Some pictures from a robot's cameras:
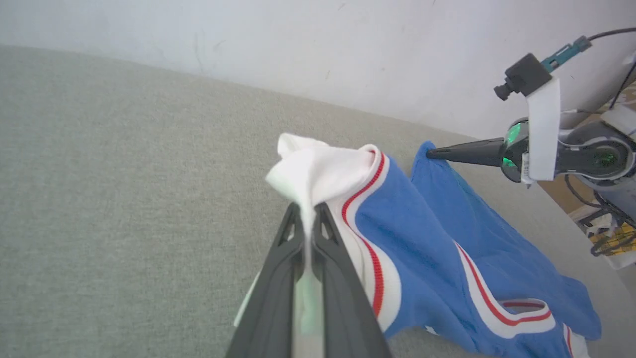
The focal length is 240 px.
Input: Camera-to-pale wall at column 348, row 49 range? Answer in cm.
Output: about 52 centimetres
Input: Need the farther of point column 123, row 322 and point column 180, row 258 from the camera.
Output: point column 180, row 258
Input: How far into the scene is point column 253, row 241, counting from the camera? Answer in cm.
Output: about 19 centimetres
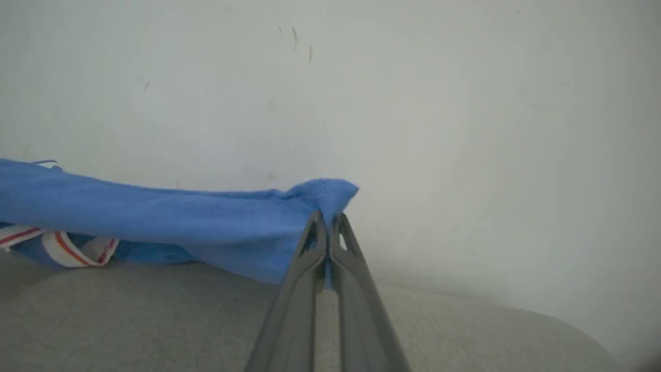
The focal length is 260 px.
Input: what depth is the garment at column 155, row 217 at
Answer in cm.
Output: about 11 centimetres
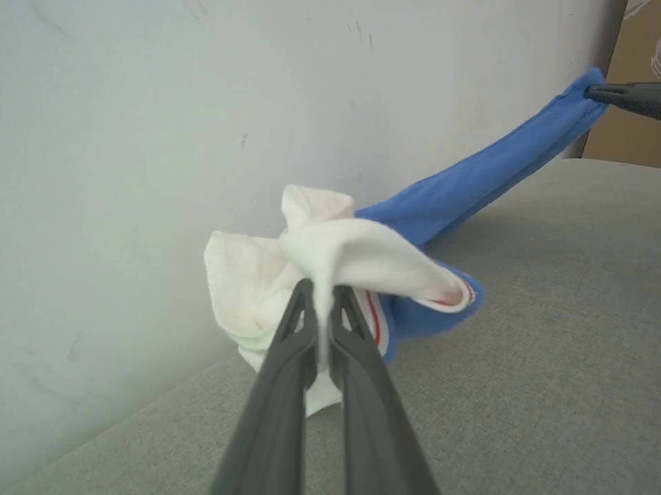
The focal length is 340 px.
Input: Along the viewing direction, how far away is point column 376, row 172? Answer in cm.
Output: about 45 centimetres
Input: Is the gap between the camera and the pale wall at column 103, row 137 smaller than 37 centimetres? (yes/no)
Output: yes
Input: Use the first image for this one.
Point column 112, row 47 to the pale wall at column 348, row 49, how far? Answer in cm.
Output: about 44 centimetres
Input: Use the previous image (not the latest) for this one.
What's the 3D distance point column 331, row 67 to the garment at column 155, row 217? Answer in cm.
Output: about 22 centimetres
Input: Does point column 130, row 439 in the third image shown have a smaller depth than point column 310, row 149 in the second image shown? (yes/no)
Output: yes
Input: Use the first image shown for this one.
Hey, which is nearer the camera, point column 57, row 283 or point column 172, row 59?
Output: point column 57, row 283
